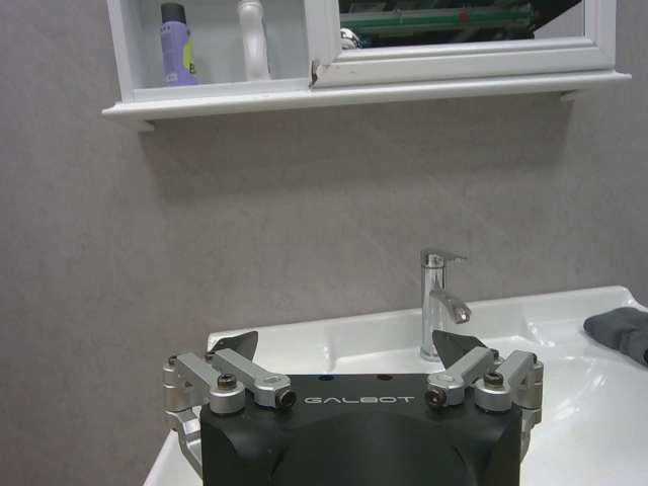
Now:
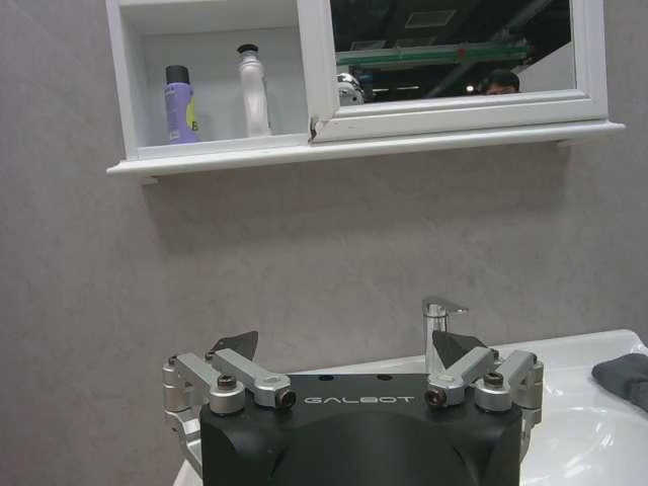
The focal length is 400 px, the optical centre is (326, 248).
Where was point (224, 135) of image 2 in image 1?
[222, 81]
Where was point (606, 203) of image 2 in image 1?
[607, 159]
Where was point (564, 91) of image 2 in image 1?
[572, 38]
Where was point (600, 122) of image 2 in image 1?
[607, 71]
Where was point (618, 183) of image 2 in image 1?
[619, 139]
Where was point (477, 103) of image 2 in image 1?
[483, 49]
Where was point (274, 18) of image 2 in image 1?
out of view
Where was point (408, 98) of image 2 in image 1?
[412, 44]
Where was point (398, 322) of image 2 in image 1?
[396, 275]
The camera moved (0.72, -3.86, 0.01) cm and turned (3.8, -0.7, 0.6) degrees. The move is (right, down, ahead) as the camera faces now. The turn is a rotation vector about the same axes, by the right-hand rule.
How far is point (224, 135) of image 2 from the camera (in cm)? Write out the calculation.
Same point in image 1: (222, 81)
Lens distortion: small
Without the rotation = (222, 81) rotated by (-3.8, 0.7, -0.6) degrees = (228, 113)
Parallax in y = 113 - 135 = -22 px
Pixels from centre = 113 - 248 = -135 px
Depth = (focal length × move down - pixels from centre × move ahead) / parallax = (400 × (-3.86) - (-135) × 0.01) / (-22) = (-1544 - (-1.35)) / (-22) = -1542.65 / (-22) = 70.1 cm
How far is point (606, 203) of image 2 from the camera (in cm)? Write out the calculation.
Same point in image 1: (607, 159)
Lens distortion: small
Without the rotation = (607, 159) rotated by (-3.8, 0.7, -0.6) degrees = (610, 183)
Parallax in y = 183 - 203 = -20 px
Pixels from centre = 183 - 248 = -65 px
Depth = (focal length × move down - pixels from centre × move ahead) / parallax = (400 × (-3.86) - (-65) × 0.01) / (-20) = (-1544 - (-0.65)) / (-20) = -1543.35 / (-20) = 77.2 cm
